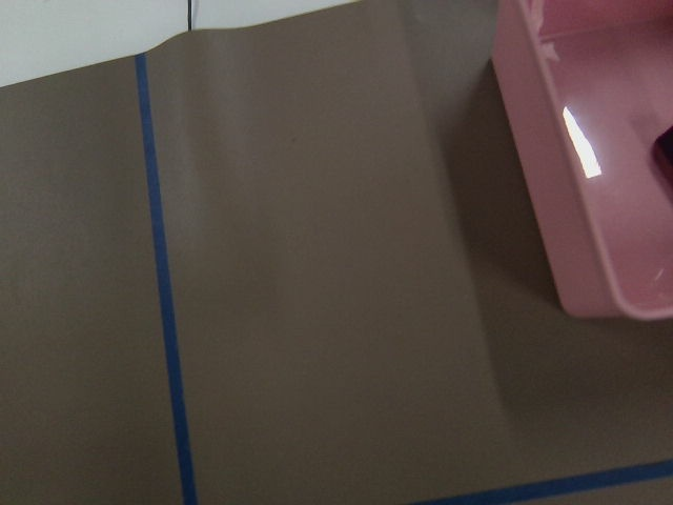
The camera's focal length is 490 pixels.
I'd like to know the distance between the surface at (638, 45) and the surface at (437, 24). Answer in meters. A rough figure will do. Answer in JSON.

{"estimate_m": 0.16}

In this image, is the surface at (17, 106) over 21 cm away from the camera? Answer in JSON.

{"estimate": true}

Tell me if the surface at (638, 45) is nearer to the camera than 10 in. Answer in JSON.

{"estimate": false}

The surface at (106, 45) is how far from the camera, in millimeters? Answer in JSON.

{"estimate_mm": 572}

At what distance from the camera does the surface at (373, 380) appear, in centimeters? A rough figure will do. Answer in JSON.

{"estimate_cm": 35}

